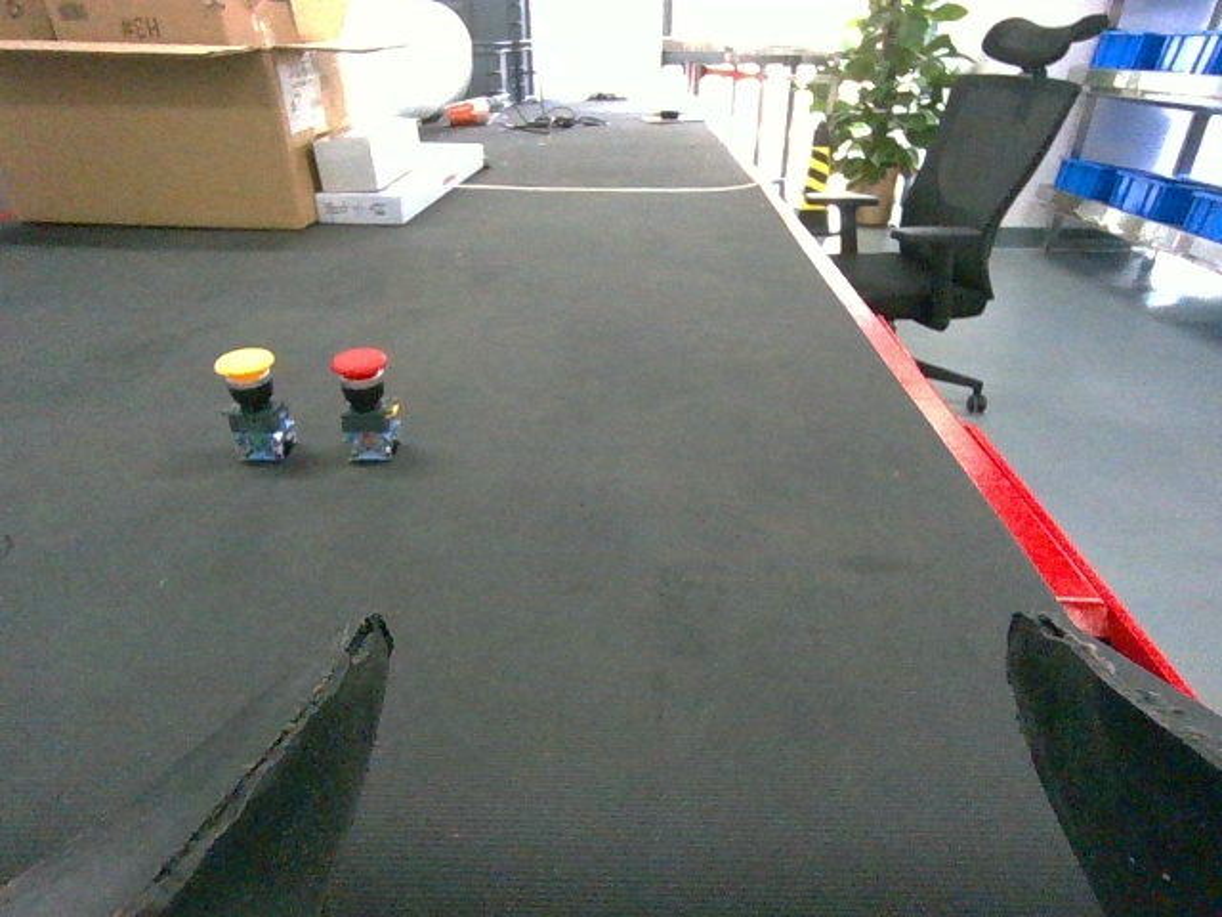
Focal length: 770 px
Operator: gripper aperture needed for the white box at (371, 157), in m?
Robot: 0.093 m or so.
